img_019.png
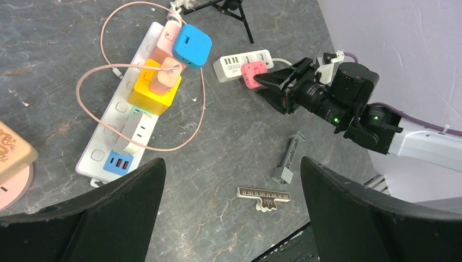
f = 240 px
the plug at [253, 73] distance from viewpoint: 529 mm.
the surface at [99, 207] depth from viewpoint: 75 mm.
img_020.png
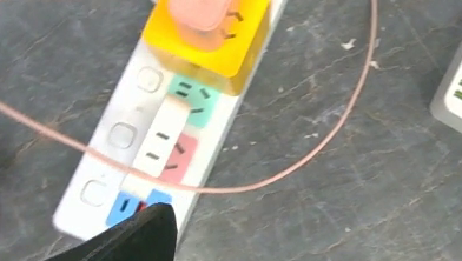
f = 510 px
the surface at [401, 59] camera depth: 386 mm.
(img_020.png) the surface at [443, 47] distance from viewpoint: 386 mm.
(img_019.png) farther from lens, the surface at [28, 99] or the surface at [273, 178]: The surface at [273, 178].
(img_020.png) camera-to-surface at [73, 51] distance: 403 mm.
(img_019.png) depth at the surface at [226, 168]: 495 mm.
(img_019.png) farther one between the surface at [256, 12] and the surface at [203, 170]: The surface at [256, 12].
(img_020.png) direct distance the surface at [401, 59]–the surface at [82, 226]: 259 mm.
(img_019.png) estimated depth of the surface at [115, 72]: 411 mm.
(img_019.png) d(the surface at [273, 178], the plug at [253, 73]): 248 mm.
